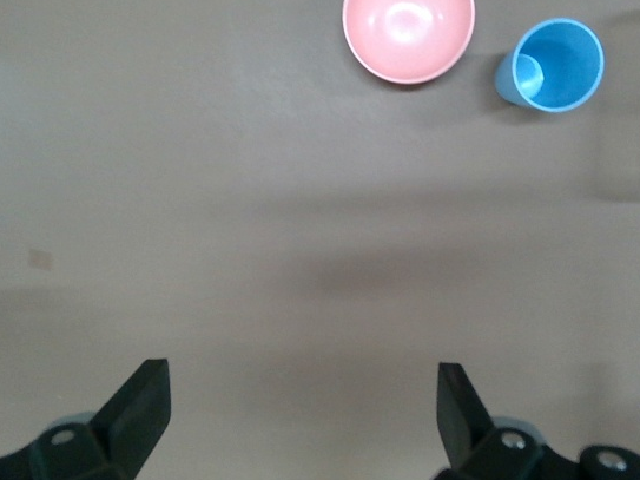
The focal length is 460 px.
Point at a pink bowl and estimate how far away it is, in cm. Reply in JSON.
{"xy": [409, 12], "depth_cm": 50.6}
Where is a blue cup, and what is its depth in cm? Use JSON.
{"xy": [553, 65], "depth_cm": 49.2}
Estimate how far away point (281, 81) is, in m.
0.536
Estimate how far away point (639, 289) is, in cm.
55.5
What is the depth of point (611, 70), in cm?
51.7
